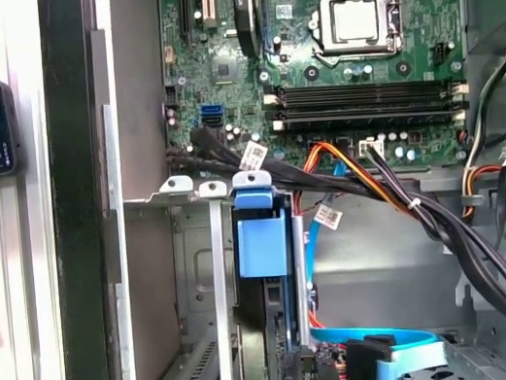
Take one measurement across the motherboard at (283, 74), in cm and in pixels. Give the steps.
Physical size: about 24.4 cm
Edges: (163, 74), (464, 74)
Size in pixels = 464 - 163 = 301 px
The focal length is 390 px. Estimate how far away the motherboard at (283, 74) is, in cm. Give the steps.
Depth = focal length * physical size / size in pixels = 390 * 24.4 / 301 = 31.6 cm
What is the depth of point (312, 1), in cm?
31.0
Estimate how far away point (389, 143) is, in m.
0.310
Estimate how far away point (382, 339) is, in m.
0.127
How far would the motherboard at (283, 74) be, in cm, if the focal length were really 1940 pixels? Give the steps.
Depth = focal length * physical size / size in pixels = 1940 * 24.4 / 301 = 157.3 cm
